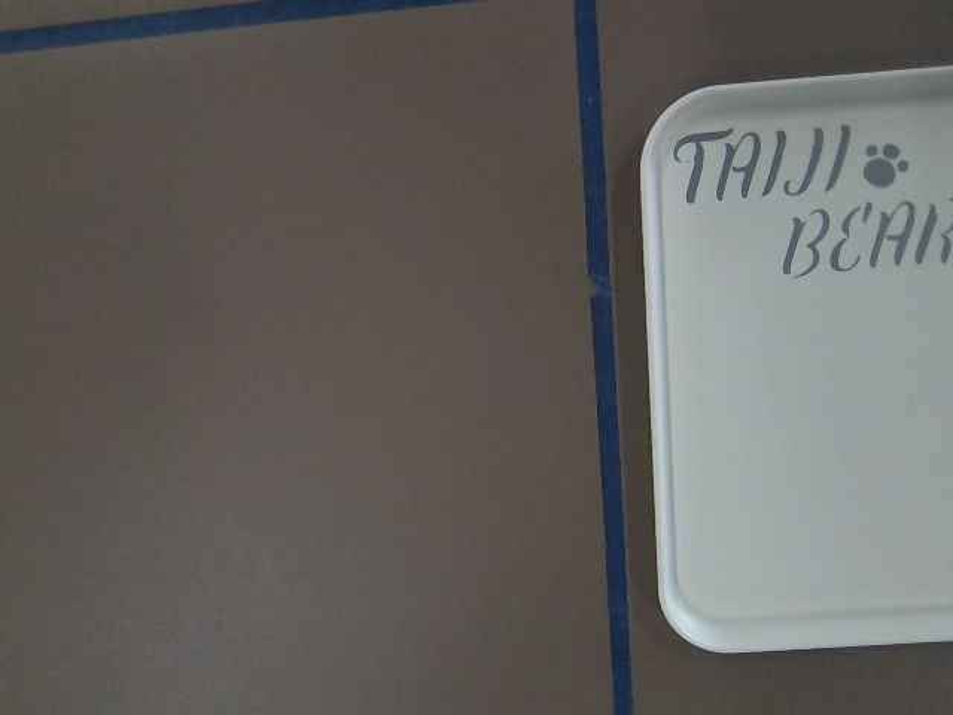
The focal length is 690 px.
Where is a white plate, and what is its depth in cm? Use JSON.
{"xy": [804, 449], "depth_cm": 33.2}
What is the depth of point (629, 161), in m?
0.318
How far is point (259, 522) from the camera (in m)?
0.354
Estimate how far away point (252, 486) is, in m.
0.352
